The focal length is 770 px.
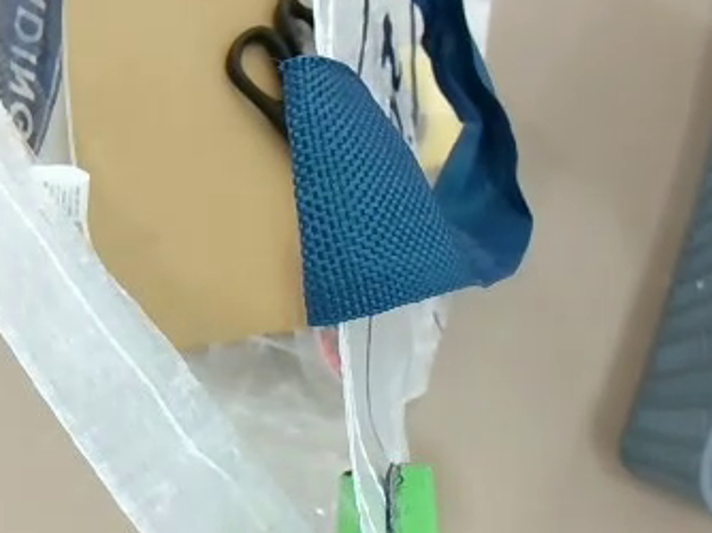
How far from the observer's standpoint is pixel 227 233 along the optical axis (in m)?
0.347

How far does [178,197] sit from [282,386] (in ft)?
0.362

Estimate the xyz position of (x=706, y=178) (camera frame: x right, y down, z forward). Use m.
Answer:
(0.196, -0.053, 0.402)

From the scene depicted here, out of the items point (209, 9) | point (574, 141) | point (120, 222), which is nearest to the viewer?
point (120, 222)

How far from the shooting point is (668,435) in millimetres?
321

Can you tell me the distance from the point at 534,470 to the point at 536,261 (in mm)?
111

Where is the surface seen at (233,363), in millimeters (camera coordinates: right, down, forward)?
(-61, 48, 379)

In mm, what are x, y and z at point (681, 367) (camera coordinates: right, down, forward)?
(153, 45, 339)

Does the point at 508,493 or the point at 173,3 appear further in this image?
the point at 508,493

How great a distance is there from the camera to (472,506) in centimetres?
38.6

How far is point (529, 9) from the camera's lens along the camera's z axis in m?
0.426

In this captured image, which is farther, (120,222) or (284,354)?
(284,354)

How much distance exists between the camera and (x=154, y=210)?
32.5cm

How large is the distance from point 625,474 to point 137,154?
0.295 metres

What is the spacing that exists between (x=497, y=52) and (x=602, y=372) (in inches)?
7.31

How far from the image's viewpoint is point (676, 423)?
1.039ft

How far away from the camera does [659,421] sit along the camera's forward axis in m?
0.342

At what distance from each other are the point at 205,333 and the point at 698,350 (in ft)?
0.722

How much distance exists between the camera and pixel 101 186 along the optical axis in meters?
0.309

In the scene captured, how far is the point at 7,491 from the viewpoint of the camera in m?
0.391

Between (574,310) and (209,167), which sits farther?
(574,310)

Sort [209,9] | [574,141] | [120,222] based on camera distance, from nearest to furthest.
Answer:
[120,222] < [209,9] < [574,141]

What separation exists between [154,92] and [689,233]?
11.25 inches
